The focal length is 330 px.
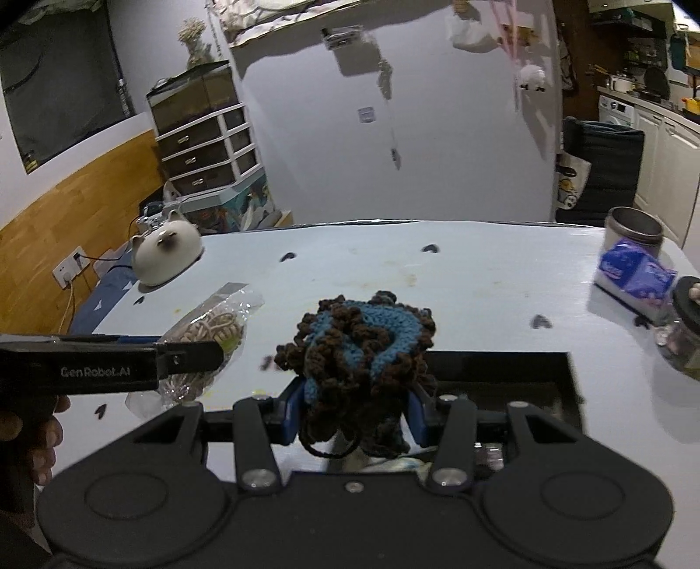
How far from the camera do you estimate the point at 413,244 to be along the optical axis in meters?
0.548

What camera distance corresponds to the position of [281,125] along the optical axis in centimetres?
112.2

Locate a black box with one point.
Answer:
(499, 363)

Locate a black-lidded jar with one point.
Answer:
(685,333)

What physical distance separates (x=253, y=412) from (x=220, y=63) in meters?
1.338

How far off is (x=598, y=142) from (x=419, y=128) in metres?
0.690

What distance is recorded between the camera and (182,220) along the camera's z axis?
2.119 feet

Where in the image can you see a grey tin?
[635,228]

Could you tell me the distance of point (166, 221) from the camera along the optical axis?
62.9 centimetres

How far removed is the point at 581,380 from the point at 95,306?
126.7 cm

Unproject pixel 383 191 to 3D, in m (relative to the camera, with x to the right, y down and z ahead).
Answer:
(0.102, -0.436, 1.211)

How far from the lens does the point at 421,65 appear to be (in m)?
0.849

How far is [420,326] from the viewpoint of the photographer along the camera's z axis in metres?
0.125

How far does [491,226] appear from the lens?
1.796ft

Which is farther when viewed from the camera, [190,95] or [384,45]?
[190,95]

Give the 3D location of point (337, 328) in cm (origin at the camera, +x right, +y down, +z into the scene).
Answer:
(-0.8, 1.0, 12.6)

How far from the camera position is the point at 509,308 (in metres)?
0.395

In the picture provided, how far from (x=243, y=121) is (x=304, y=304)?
1.008 metres

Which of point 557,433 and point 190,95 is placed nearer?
point 557,433

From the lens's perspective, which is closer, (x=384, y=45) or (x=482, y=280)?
(x=482, y=280)

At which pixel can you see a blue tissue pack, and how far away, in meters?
[635, 276], 0.317 meters
